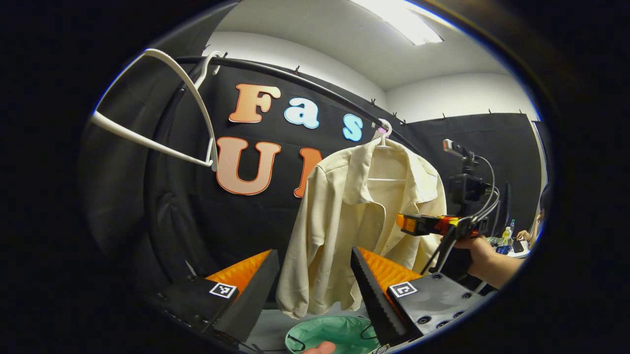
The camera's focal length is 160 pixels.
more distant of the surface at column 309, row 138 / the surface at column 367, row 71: the surface at column 367, row 71
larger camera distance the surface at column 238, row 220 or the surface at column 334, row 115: the surface at column 334, row 115
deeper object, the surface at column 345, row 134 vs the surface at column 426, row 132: the surface at column 426, row 132
